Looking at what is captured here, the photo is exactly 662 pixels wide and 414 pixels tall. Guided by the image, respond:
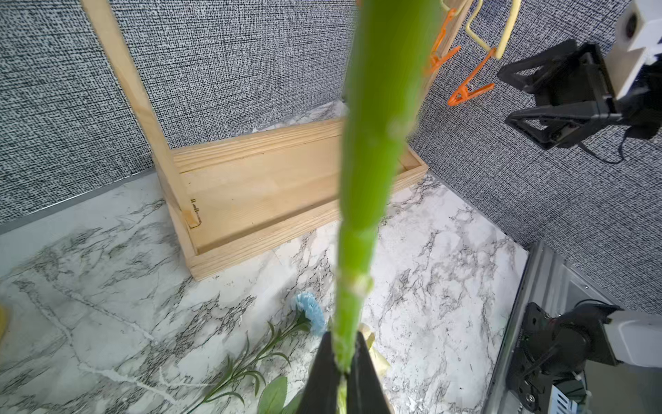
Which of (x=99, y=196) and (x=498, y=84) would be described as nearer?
(x=99, y=196)

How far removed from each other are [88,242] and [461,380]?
632 millimetres

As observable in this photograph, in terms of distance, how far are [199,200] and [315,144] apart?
29.9 cm

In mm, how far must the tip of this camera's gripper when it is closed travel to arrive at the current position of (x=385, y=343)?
344

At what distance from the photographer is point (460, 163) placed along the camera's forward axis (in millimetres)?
664

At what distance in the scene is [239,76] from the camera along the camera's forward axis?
1.655 ft

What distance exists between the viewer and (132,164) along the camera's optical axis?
45.2 cm

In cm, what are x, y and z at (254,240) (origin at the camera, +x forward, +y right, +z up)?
(37.7, -13.7, -4.6)

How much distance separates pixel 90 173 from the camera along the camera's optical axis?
412mm

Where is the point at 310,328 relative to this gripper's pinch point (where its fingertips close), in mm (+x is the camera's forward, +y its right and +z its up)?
(274, -44, -126)

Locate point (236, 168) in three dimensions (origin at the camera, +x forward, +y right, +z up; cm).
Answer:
(49.4, -21.9, 8.5)

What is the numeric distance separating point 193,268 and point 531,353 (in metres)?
0.578

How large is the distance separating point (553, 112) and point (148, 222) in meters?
0.603

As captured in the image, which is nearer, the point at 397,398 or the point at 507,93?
the point at 397,398

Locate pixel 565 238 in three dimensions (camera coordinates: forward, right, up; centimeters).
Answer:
(57.4, 56.7, -6.3)

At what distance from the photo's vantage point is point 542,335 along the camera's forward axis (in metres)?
0.392

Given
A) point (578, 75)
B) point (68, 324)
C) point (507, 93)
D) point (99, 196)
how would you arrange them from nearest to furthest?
1. point (578, 75)
2. point (68, 324)
3. point (99, 196)
4. point (507, 93)

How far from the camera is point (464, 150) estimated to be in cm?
64.2

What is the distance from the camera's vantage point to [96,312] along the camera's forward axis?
0.312m

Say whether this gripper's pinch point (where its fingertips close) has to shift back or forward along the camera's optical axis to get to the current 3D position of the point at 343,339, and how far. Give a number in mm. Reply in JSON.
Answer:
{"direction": "back", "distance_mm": 27}

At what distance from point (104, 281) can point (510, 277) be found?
0.758 metres

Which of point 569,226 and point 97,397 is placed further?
point 569,226

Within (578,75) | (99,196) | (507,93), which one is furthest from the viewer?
(507,93)

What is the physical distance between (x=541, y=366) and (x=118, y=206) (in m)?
0.775

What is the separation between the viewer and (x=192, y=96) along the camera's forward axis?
462 mm

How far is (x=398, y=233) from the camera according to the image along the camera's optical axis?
1.704 feet

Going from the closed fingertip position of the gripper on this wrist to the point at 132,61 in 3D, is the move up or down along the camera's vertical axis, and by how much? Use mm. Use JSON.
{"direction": "up", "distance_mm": 183}
